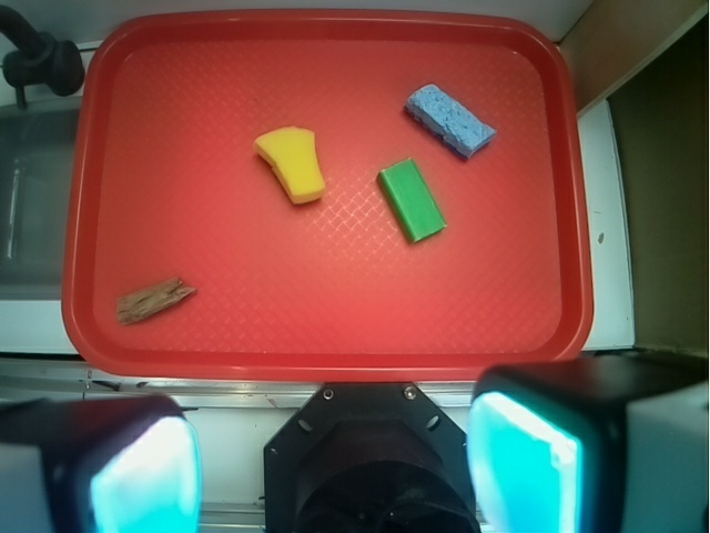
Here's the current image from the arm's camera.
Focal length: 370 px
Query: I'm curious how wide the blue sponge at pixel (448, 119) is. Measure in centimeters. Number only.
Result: 3.3
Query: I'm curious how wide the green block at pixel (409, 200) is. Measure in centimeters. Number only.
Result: 3.4
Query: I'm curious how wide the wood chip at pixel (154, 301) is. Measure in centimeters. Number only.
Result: 2.2
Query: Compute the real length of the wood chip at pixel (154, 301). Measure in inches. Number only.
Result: 2.5
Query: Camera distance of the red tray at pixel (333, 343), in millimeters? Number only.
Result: 293
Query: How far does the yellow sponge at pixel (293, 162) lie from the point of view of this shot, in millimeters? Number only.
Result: 290
